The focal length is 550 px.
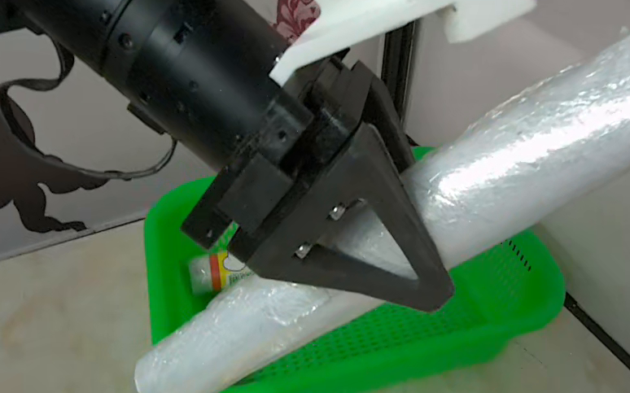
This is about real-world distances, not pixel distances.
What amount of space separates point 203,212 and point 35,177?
56.6 centimetres

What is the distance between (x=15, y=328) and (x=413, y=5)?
0.543 m

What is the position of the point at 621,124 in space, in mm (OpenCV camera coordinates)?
(108, -23, 187)

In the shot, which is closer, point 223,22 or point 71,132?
point 223,22

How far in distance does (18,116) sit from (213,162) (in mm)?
516

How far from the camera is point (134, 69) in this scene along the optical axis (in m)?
0.208

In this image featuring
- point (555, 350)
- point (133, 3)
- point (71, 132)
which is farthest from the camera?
point (71, 132)

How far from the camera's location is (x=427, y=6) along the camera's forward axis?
0.185m

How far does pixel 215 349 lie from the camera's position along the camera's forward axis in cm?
27.4

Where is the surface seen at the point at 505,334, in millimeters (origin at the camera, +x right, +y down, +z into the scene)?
(165, 111, 456)

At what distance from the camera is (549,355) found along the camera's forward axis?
0.545 m

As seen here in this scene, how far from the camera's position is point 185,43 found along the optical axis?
0.204 m

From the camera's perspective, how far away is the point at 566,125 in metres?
0.195

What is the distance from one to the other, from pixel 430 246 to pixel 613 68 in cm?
8.8

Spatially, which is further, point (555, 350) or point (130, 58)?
point (555, 350)

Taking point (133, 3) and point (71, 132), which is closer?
point (133, 3)

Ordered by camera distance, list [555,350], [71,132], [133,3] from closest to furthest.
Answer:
[133,3] → [555,350] → [71,132]

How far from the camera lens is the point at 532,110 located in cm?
20.2

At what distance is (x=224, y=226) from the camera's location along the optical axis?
0.680 feet

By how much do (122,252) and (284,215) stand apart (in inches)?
19.65

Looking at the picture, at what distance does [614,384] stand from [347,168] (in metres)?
0.472

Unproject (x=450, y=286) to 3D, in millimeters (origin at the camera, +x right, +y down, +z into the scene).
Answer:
(56, 35, 219)

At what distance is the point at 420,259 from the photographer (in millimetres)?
212
